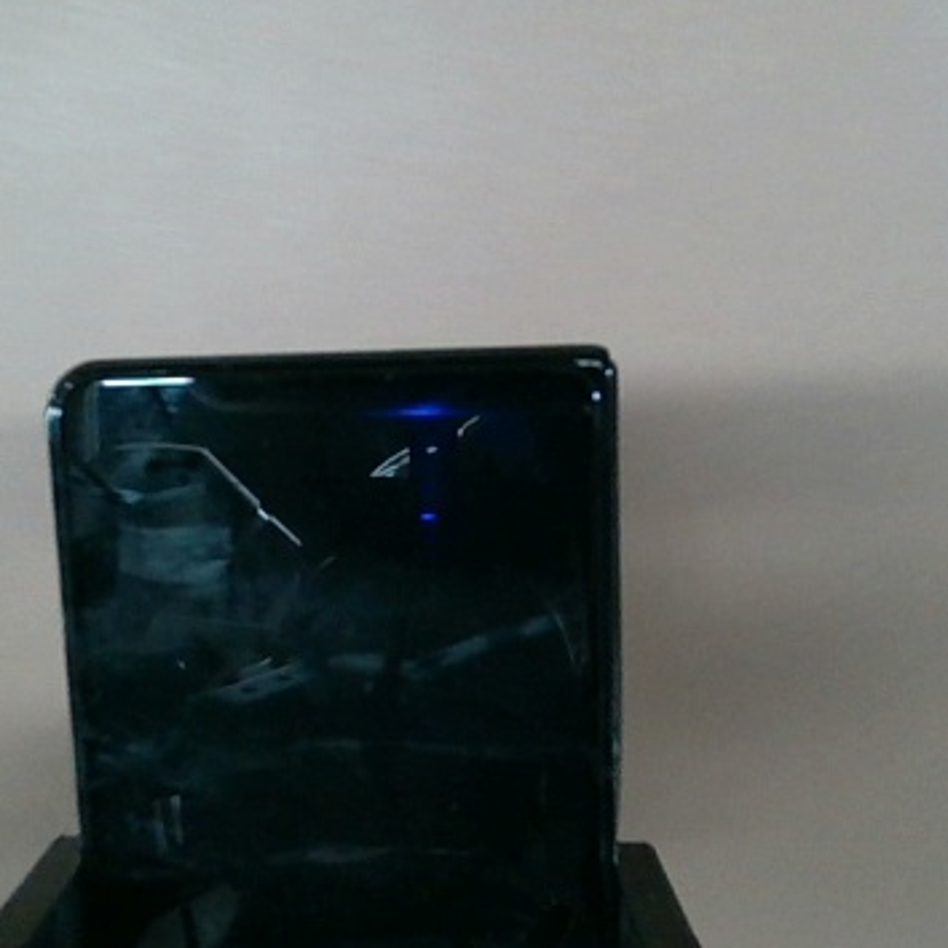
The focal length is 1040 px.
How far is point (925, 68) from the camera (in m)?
0.228
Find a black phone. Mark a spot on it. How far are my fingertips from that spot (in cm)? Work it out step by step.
Where the fingertips would meet: pixel (352, 880), depth ~ 16.4 cm
Black phone: pixel (341, 563), depth ~ 12.8 cm
Ahead = object depth - fingertip depth = 12.8 - 16.4 = -3.6 cm
Right of the fingertips ~ 0.1 cm
Down from the fingertips ~ -5.3 cm
Straight-line distance = sqrt(ahead**2 + right**2 + down**2) = sqrt((-3.6)**2 + 0.1**2 + (-5.3)**2) = 6.4 cm
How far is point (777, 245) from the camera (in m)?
0.234
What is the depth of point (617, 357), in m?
0.237
